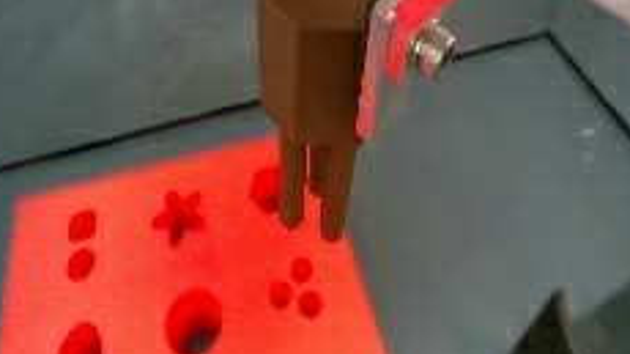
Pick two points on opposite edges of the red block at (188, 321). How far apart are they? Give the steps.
Real size ≈ 23.4 cm
Endpoints: (4, 321), (373, 321)
Apparent size = 373 − 4 = 369 px
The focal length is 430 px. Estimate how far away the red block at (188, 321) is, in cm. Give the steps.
Depth = focal length × real size / apparent size = 430 × 23.4 / 369 = 27.3 cm
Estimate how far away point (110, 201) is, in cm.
31.7
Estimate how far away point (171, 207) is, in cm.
32.5
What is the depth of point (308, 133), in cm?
14.4
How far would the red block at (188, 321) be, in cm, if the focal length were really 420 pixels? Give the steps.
Depth = focal length × real size / apparent size = 420 × 23.4 / 369 = 26.6 cm
